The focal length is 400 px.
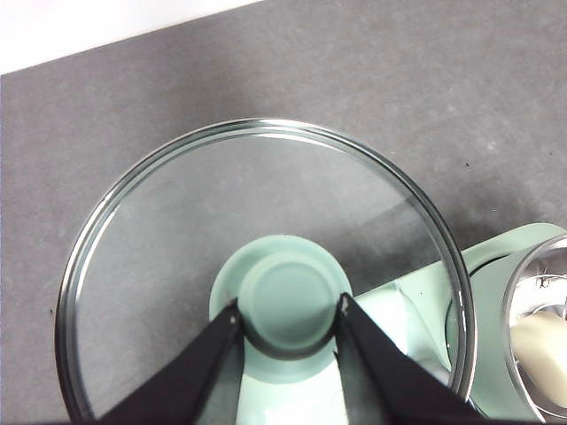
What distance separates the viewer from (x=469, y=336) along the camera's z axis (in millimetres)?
157

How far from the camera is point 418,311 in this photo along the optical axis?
1.154ft

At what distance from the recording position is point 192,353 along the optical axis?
88 mm

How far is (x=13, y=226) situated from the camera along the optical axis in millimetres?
404

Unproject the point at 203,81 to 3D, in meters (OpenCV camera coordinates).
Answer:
(-0.101, -0.153, 0.468)

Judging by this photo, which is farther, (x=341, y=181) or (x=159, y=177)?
(x=341, y=181)

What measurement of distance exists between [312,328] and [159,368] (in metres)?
0.314

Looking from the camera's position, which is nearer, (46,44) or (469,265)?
(469,265)

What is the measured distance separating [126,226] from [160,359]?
0.136 meters

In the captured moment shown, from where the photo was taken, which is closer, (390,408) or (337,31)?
(390,408)

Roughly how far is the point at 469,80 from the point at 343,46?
0.524 feet

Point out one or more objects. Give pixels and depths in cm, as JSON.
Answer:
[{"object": "cream bun", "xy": [542, 355], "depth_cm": 28.4}]

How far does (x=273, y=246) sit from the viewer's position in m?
0.126

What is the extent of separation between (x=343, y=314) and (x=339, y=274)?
16 millimetres

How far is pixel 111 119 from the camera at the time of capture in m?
0.444

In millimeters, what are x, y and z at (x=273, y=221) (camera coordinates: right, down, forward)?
(-18, 9, 424)

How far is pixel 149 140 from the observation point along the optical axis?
0.441m

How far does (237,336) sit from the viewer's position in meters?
0.107
